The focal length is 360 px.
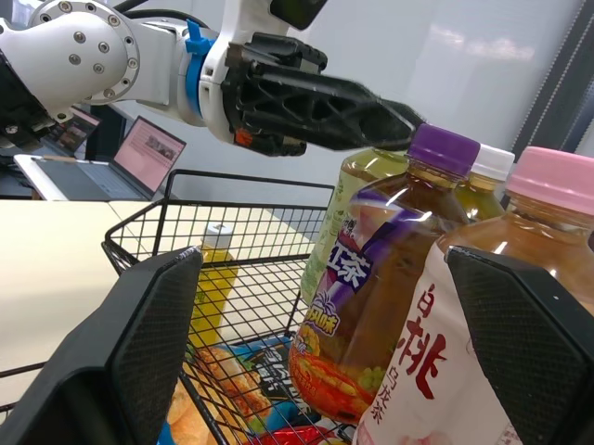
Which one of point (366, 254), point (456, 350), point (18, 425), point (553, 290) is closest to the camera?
point (18, 425)

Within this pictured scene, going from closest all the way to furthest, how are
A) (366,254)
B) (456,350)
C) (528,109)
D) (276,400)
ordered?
(456,350) < (366,254) < (276,400) < (528,109)

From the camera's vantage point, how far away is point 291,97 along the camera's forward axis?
6.58 inches

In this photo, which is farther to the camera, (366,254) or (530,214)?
(366,254)

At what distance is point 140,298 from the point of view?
0.221 feet

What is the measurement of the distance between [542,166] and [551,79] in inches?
27.46

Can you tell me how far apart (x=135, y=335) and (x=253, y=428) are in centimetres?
23.1

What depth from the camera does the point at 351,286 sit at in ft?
0.58

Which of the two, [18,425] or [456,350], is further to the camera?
[456,350]

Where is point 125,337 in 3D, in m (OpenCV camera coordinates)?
(-0.029, 0.019, 0.061)

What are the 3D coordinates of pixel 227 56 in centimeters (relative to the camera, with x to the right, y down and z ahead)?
(-3.5, -8.5, 18.2)

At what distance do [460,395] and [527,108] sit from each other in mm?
745

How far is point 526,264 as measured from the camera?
8.0 cm

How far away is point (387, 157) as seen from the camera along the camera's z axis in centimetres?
25.1

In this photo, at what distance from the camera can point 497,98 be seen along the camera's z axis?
2.365ft

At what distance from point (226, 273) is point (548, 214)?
310 mm

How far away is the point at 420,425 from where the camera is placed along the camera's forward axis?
0.13m

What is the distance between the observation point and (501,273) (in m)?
0.08

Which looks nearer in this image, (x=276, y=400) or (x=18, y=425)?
(x=18, y=425)

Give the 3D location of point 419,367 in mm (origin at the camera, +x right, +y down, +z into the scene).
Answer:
(44, 52, 131)

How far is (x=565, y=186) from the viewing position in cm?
10.9

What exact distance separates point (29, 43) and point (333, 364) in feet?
0.79

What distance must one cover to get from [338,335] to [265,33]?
162mm
